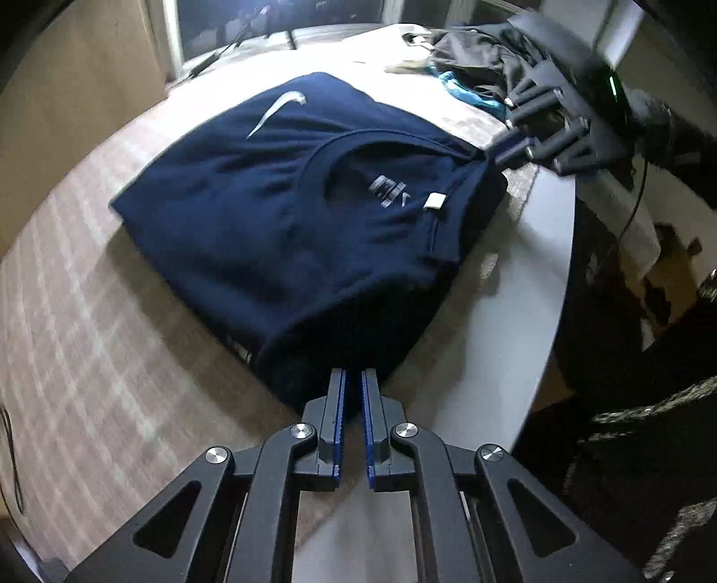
Prompt: For the navy shirt at (287, 233) and point (268, 80), whose distance to the camera is larger?
Response: point (268, 80)

Prompt: Which of the counter at (529, 314) and point (477, 409) is the camera farther from?
Response: the counter at (529, 314)

Prompt: What is the direct line distance between the navy shirt at (287, 233) and the counter at (529, 314), in cm? Round it.
Response: roughly 20 centimeters

Prompt: How far from the camera would you say point (171, 444) is, in cm? Round it.
Response: roughly 13 centimeters

Prompt: Can you tell how far point (320, 377) is from the camera, in cm? Round it.
Response: roughly 14 centimeters

Prompt: How far does the camera sit from point (386, 297), in cm? Round it.
Response: roughly 15 centimeters

